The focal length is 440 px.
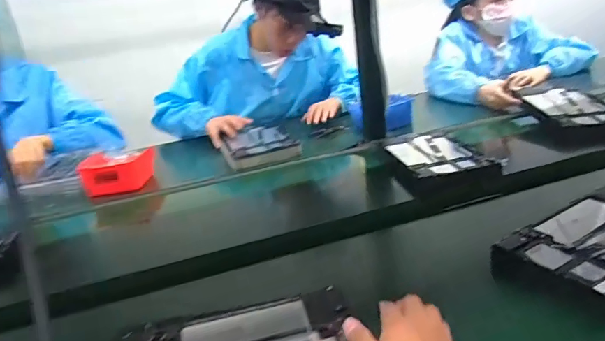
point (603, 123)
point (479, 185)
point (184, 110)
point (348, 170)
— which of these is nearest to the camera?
point (479, 185)

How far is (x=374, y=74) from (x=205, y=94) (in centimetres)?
55.9

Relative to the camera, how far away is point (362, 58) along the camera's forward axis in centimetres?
95.8

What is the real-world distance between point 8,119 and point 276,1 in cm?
80.0

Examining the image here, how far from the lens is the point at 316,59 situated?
1285 millimetres

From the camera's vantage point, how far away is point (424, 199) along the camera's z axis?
775 millimetres

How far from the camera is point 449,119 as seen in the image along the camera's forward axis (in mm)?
1319

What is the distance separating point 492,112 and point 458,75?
0.15 meters

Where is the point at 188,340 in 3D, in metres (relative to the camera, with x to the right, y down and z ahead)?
(-0.117, 0.175, 0.452)

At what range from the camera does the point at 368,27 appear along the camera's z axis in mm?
918

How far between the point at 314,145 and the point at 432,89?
0.46 meters

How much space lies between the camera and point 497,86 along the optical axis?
3.606 ft

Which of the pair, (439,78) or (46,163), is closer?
(46,163)

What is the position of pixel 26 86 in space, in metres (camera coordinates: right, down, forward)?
(-0.774, -0.234, 1.233)

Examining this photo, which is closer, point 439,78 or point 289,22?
point 289,22

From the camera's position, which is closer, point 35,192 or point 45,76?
point 35,192

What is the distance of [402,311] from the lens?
385mm

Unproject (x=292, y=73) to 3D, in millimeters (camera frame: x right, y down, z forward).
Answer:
(-30, -286, 1287)

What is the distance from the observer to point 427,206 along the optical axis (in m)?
0.78

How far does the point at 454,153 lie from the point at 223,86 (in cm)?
72.8

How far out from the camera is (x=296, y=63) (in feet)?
4.18

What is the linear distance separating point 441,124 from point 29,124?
3.949 feet

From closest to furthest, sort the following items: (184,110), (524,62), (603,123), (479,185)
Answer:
(479,185) → (603,123) → (184,110) → (524,62)
